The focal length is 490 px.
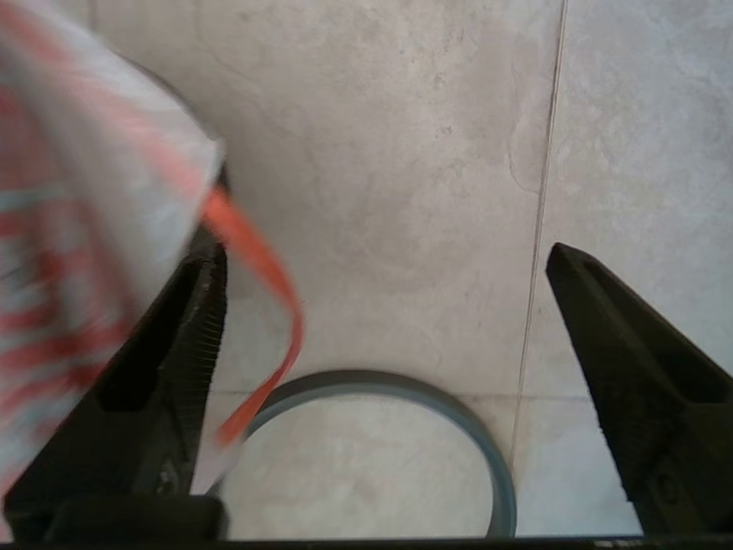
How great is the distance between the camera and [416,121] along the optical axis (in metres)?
0.326

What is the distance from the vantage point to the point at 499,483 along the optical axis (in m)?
0.401

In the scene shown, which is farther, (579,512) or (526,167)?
(579,512)

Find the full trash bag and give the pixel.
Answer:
(14, 228)

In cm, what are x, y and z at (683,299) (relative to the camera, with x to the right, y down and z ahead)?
(23.5, 1.8, 36.8)

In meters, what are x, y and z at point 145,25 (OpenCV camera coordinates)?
(-0.141, -0.159, 0.309)

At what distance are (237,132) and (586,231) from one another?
0.252 m

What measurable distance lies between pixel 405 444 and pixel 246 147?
0.255 meters

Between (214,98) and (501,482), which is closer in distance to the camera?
(214,98)

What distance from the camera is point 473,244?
1.150 feet

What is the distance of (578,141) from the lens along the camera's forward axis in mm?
332

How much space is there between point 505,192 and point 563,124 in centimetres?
5.6

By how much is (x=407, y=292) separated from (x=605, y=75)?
19.3 cm

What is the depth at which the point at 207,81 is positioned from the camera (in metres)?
0.319

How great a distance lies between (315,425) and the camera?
0.385 meters

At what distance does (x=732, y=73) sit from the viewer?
0.324 m

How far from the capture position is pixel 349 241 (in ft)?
1.141
